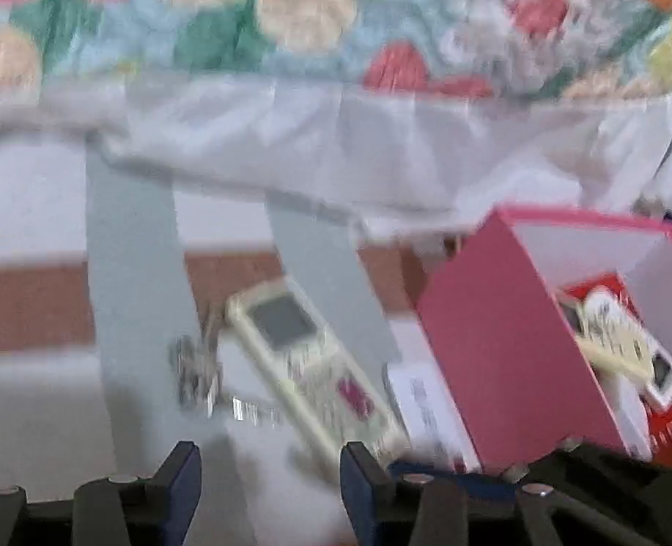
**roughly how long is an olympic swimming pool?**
50 metres

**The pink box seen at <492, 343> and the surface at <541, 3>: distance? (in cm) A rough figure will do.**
22 cm

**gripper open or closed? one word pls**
Open

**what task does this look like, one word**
Tidying

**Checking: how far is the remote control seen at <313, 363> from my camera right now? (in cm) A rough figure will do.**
32 cm

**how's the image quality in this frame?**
The photo is blurry and soft, with little fine detail visible.

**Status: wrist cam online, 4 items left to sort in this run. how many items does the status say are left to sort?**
The status says 4 items are left to sort.

